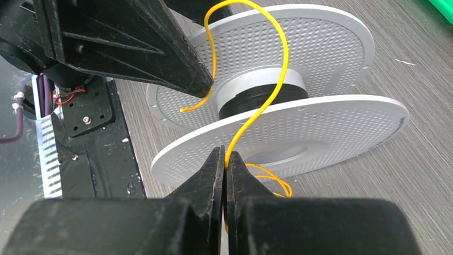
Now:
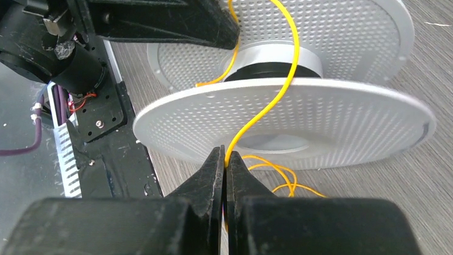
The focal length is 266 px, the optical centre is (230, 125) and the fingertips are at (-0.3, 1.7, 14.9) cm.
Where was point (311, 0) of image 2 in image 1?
[298, 31]
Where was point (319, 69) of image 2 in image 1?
[302, 84]
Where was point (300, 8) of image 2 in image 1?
[290, 37]
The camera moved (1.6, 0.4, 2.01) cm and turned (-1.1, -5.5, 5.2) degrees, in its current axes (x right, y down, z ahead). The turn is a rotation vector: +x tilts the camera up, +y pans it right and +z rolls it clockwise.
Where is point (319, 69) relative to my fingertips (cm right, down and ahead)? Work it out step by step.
Match in image 1: (302, 84)
Lens distortion: small
Without the rotation = (302, 84) rotated by (1.1, 5.5, -5.2) degrees = (326, 70)
Shift in x = 326 - 319 = 7 px, too small to triangulate
Depth: about 17.8 cm
Right of the camera = (x - centre x) * depth / focal length = (319 - 230) * 17.8 / 266 = 6.0 cm
Down from the camera = (y - centre y) * depth / focal length = (69 - 125) * 17.8 / 266 = -3.7 cm
From the fingertips = (right, down, depth) - fingertips = (6.0, -3.7, 17.8) - (-0.3, 1.7, 14.9) = (6.3, -5.4, 2.9) cm
Between the fingers? no
